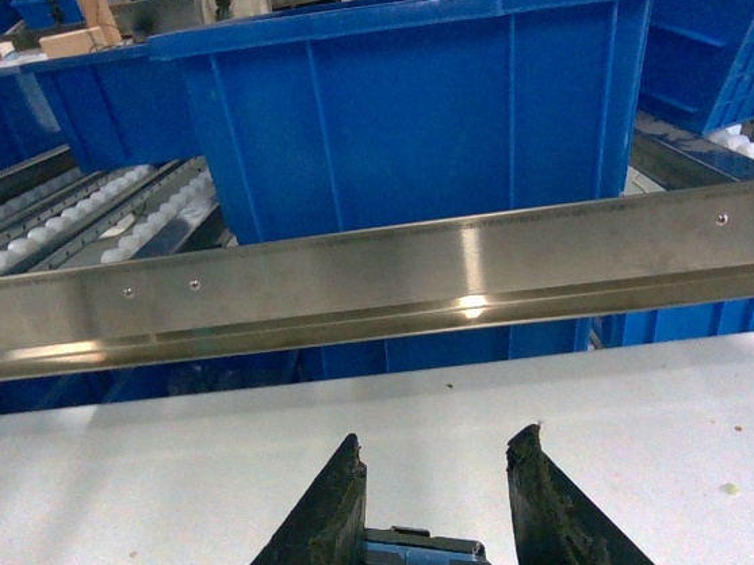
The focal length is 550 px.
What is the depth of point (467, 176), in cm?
41.0
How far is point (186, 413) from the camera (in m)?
0.538
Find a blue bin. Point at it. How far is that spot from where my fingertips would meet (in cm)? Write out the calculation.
Where the fingertips would meet: pixel (433, 451), depth ≈ 10.1 cm
Blue bin: pixel (118, 103), depth ≈ 84.3 cm
Ahead = object depth − fingertip depth = 84.3 − 10.1 = 74.2 cm
Right of the fingertips ≈ -42.2 cm
Down from the fingertips ≈ -37.2 cm
Distance = √(ahead² + right² + down²) = √(74.2² + (-42.2)² + (-37.2)²) = 93.1 cm
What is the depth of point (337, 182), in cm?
41.1
